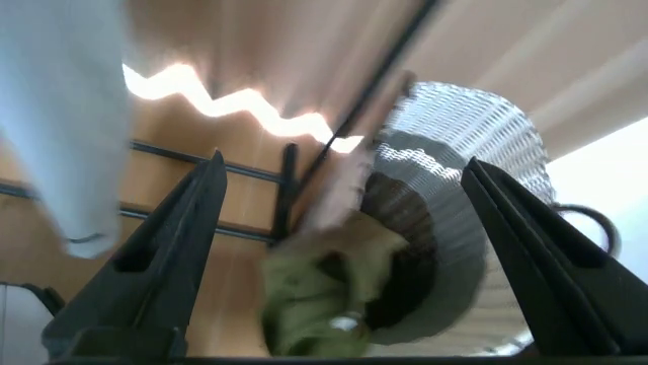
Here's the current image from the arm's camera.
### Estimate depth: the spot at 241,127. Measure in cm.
Its depth is about 89.5 cm.

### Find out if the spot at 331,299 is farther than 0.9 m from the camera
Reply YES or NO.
NO.

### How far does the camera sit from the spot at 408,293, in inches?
The spot at 408,293 sits about 30.4 in away.

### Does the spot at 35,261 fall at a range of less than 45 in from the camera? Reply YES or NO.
YES.

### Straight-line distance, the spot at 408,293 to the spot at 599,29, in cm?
That's roughly 66.6 cm.

